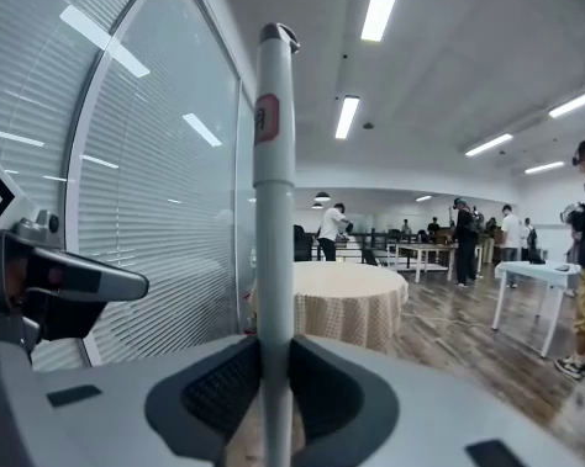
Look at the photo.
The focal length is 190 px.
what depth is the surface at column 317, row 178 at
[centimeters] Looks like 449.9 cm.
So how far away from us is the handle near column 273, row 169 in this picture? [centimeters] Depth: 9.9 cm.
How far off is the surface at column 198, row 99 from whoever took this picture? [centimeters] Depth: 79.0 cm.
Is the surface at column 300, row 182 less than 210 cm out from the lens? nope
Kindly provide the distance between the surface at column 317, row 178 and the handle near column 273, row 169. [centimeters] approx 464.3 cm
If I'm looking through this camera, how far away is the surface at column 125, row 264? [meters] It's about 0.442 m away.
